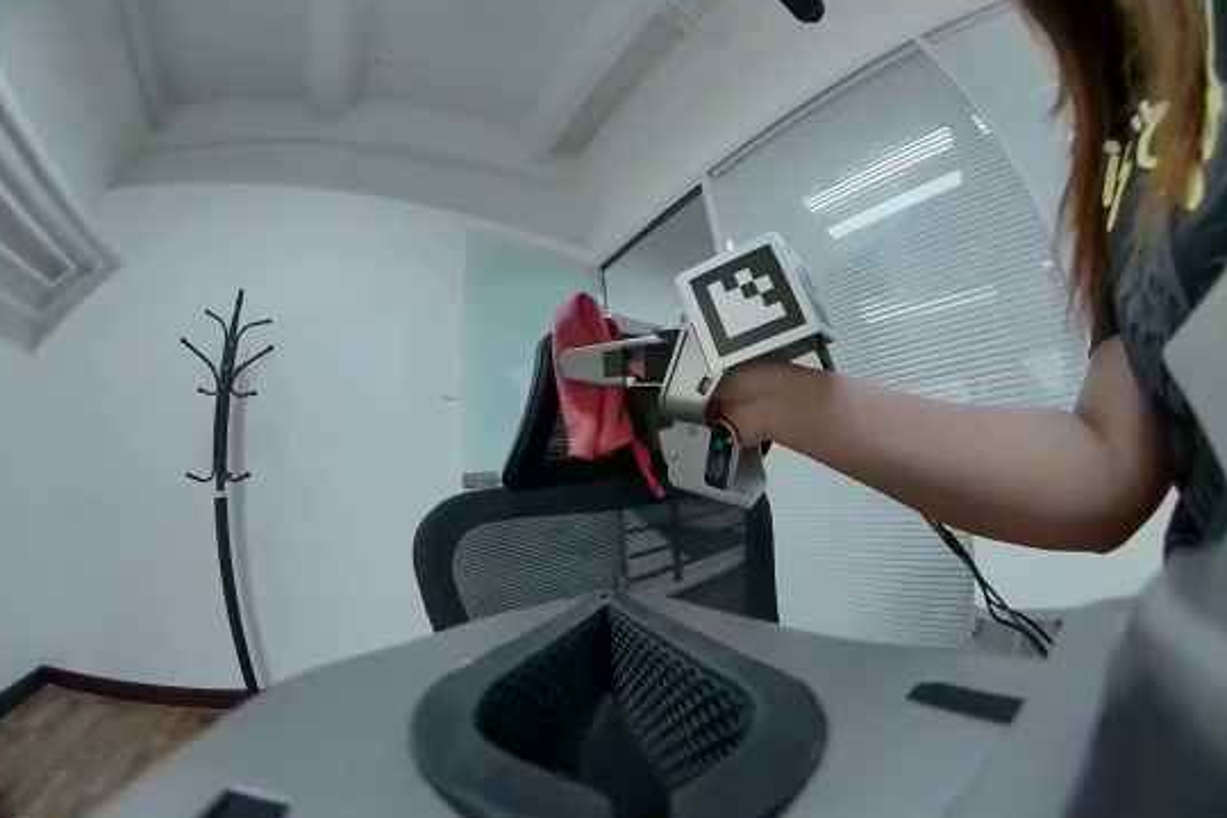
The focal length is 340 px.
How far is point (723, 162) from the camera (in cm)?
134.3
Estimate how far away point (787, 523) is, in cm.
116.8
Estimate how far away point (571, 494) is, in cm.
36.1
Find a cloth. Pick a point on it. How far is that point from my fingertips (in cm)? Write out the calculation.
Where the fingertips would meet: pixel (620, 573), depth ≈ 11.0 cm
Cloth: pixel (587, 401), depth ≈ 26.7 cm
Ahead = object depth − fingertip depth = 26.7 − 11.0 = 15.7 cm
Right of the fingertips ≈ -1.5 cm
Down from the fingertips ≈ -6.6 cm
Total distance = √(ahead² + right² + down²) = √(15.7² + (-1.5)² + (-6.6)²) = 17.1 cm
